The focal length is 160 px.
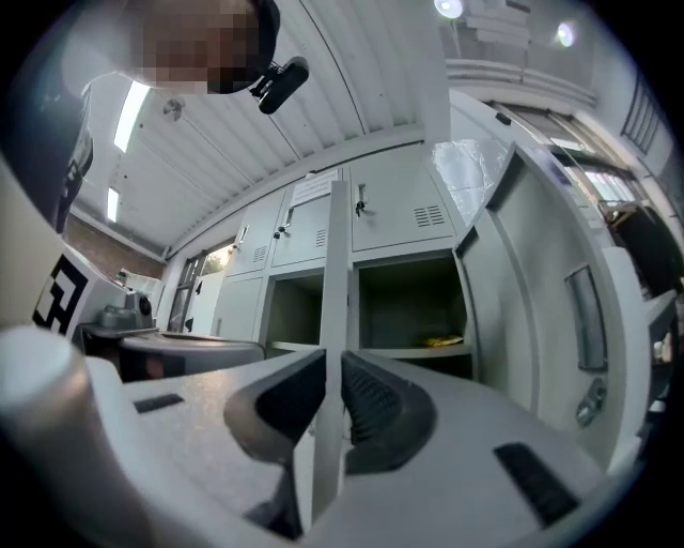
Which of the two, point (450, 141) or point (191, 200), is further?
point (191, 200)

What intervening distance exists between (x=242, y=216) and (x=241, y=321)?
1909 millimetres

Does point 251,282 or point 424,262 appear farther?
point 251,282

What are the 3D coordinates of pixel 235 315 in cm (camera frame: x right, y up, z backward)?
(-36.1, -14.9, -52.4)

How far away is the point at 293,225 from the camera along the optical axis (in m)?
0.568

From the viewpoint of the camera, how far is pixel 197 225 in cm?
229.0

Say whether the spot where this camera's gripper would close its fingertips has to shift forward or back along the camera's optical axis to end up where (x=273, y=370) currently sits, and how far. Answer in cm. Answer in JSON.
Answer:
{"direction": "back", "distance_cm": 3.5}

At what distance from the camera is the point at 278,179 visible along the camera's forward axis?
60.35 inches

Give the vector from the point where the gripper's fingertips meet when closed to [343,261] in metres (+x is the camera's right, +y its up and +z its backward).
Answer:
(0.014, 0.063, -0.022)

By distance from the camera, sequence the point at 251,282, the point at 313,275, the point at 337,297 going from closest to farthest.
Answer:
1. the point at 337,297
2. the point at 313,275
3. the point at 251,282

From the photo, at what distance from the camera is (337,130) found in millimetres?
1225

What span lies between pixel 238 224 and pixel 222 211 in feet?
0.966

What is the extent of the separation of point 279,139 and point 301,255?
1.569m

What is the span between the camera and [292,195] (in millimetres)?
658

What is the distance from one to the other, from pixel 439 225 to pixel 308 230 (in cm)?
38.8

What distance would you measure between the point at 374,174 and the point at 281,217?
0.392 m

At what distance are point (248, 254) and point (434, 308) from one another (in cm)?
80.6

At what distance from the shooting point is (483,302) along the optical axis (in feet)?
0.736

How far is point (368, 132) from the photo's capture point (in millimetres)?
1230

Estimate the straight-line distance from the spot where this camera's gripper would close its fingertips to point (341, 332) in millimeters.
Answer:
17

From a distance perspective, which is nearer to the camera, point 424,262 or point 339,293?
point 339,293

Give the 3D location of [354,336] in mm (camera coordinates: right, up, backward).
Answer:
(42, -137, -340)

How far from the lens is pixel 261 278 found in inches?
20.97

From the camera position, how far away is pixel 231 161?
1.419 metres

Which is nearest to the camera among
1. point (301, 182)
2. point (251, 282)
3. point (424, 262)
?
point (424, 262)

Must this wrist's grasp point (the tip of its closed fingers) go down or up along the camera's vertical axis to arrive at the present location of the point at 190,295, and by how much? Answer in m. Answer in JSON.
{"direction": "down", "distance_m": 0.335}

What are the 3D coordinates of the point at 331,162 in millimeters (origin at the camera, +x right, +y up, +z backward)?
(-32, 1075, -1371)
